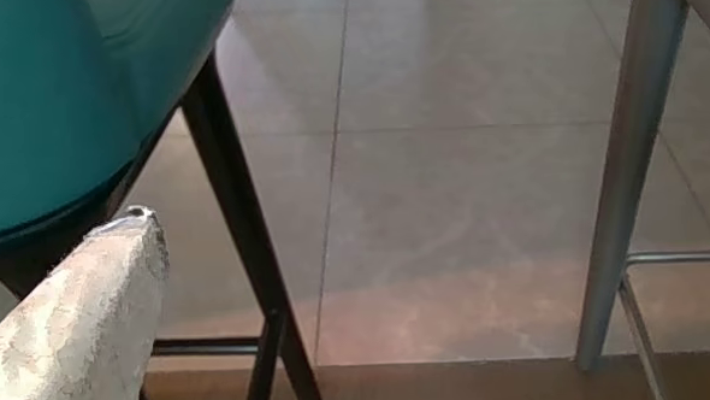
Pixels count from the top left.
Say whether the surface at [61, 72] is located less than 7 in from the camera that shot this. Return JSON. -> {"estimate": false}
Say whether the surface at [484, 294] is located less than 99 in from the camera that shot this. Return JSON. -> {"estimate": true}
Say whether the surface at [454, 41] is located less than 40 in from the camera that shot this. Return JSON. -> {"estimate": false}
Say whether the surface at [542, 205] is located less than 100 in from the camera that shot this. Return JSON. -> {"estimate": true}
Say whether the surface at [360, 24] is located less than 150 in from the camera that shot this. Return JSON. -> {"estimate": true}
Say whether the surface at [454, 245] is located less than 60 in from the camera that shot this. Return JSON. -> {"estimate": true}
